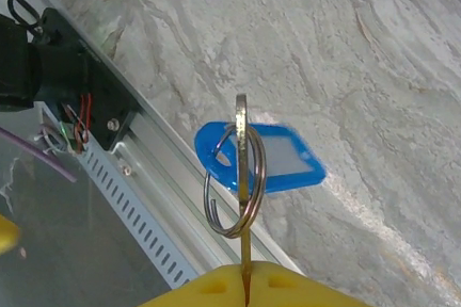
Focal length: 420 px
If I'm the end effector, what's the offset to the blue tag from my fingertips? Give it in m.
0.013 m to the right; 0.013 m up; 0.029 m forward
